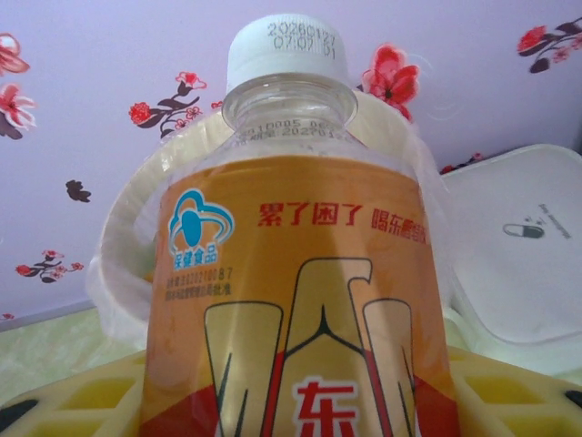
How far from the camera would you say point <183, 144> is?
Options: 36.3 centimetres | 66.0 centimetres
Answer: 36.3 centimetres
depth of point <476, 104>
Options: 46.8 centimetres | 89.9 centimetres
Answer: 46.8 centimetres
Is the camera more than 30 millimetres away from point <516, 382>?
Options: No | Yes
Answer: Yes
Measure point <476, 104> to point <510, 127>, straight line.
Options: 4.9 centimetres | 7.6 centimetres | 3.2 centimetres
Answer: 7.6 centimetres
